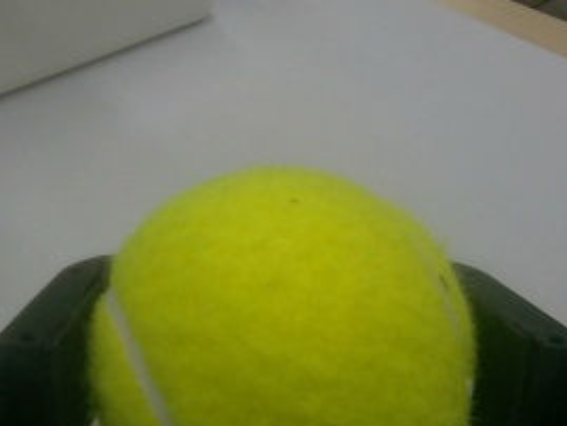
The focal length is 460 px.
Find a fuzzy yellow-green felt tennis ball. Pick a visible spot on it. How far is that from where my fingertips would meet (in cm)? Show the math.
Where the fingertips would meet: pixel (263, 279), depth ≈ 11.2 cm
Fuzzy yellow-green felt tennis ball: pixel (281, 340), depth ≈ 6.3 cm
Ahead = object depth - fingertip depth = 6.3 - 11.2 = -4.9 cm
Right of the fingertips ≈ -0.1 cm
Down from the fingertips ≈ 0.5 cm
Total distance = sqrt(ahead^2 + right^2 + down^2) = sqrt((-4.9)^2 + (-0.1)^2 + 0.5^2) = 4.9 cm
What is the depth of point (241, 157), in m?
0.25
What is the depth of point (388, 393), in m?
0.06
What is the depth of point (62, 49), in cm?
28.5
